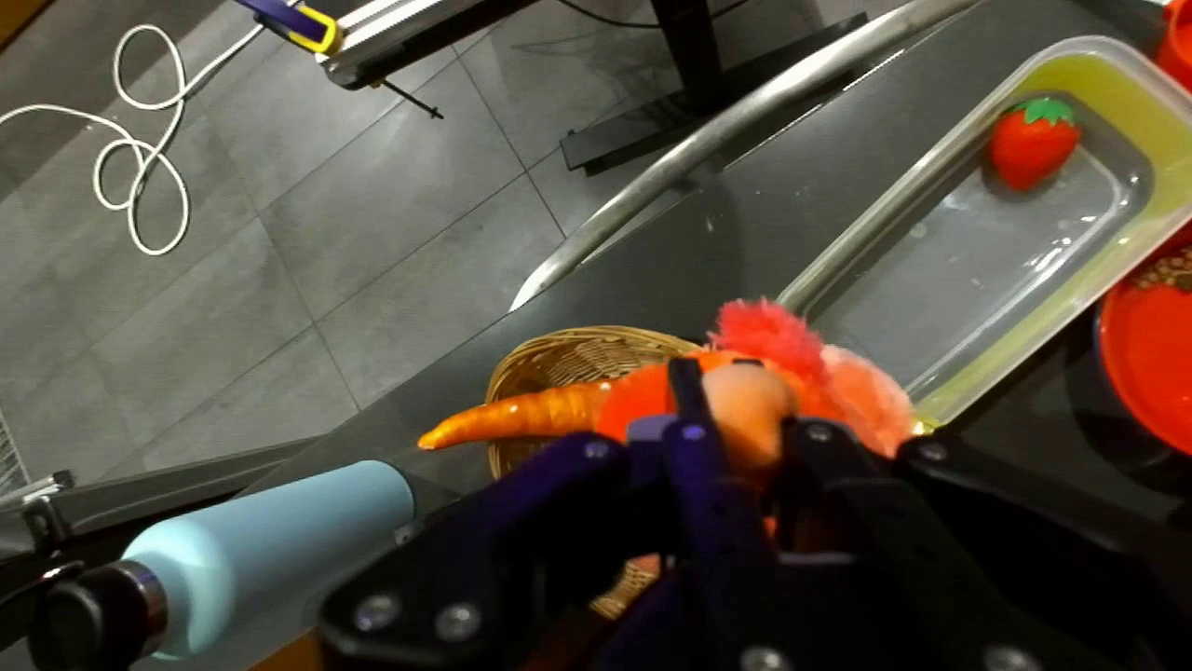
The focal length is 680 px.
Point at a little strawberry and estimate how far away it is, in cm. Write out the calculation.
Location: (1034, 143)
Endpoints: (1004, 112), (1059, 167)
Span in the image = √((1059 - 1004)² + (167 - 112)²) = 78 px
True span ≈ 4.4 cm
Depth = focal length × true span / span in the image = 680 × 4.4 / 78 = 38.4 cm
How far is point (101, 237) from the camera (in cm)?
175.2
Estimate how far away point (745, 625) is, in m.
0.073
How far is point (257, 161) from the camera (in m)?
1.625
